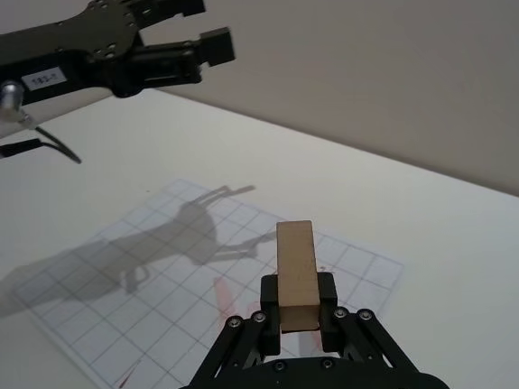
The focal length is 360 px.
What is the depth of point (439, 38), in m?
0.33
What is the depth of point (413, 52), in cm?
35.0
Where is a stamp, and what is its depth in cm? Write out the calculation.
Position in the image: (295, 267)
Opposite edges: (294, 221), (300, 329)
Size in pixels = √((300 − 294)² + (329 − 221)²) = 108 px
Physical size ≈ 5.1 cm
Depth = focal length × physical size / size in pixels = 360 × 5.1 / 108 = 17.0 cm
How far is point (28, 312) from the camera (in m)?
0.30
